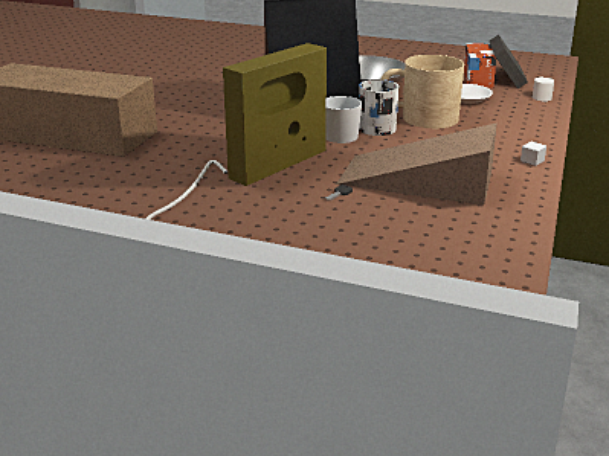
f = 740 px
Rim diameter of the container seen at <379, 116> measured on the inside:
5.2 cm
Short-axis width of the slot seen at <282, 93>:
4.4 cm
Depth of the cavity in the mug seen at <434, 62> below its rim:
7.7 cm
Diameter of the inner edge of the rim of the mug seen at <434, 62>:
8.3 cm
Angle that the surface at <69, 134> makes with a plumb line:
0°
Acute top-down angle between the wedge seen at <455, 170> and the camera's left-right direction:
18°
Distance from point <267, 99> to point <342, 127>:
14.1 cm
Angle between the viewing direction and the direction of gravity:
61°
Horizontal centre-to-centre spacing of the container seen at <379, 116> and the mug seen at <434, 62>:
9.4 cm
